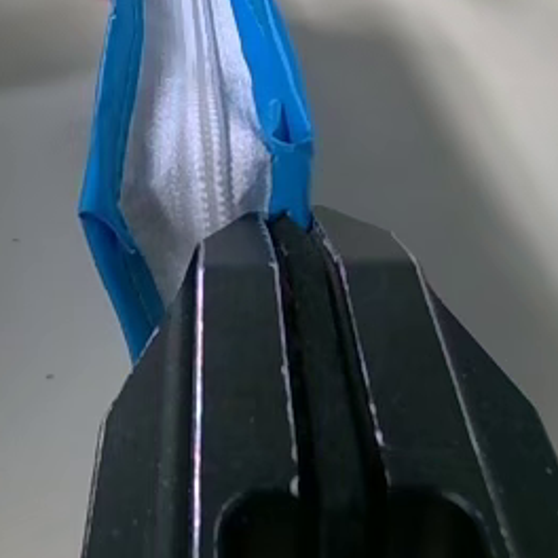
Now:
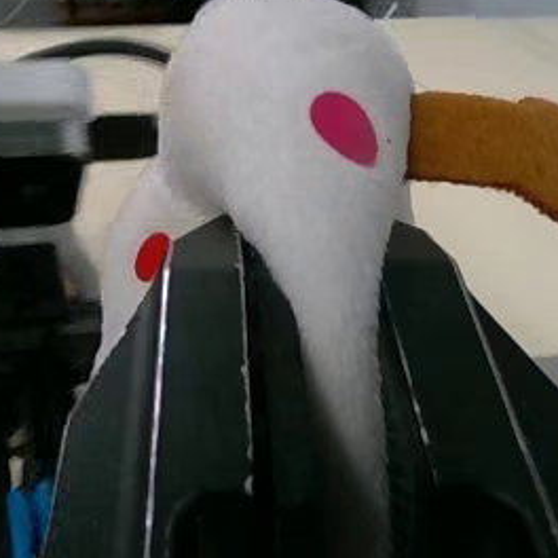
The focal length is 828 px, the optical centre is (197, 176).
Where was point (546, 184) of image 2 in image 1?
moved
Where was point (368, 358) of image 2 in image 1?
moved
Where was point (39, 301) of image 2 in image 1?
out of view
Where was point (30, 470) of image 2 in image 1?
out of view
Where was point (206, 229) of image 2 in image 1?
on the gripper
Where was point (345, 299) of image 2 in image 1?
moved
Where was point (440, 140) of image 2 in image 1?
moved
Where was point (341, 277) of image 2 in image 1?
moved
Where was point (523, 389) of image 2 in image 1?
on the gripper
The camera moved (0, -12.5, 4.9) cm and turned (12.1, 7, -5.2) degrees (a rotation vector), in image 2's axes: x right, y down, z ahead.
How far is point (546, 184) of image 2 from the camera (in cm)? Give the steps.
Match in image 1: it moved, so can't triangulate
Depth: about 8.2 cm
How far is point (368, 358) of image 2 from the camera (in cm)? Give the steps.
Match in image 1: it moved, so can't triangulate
Depth: about 6.7 cm
